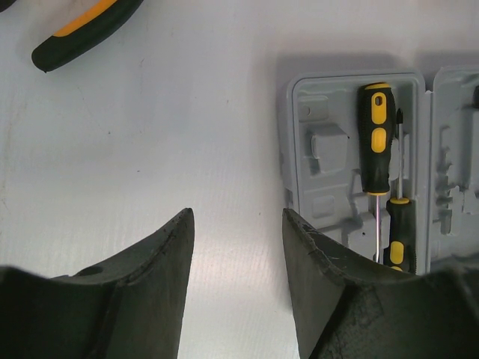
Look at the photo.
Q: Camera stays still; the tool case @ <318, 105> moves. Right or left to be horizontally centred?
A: Left
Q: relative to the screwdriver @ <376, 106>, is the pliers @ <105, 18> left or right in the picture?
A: Left
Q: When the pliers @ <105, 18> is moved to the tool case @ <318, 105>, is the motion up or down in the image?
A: Down
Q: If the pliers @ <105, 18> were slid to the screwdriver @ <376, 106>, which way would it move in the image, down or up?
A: Down
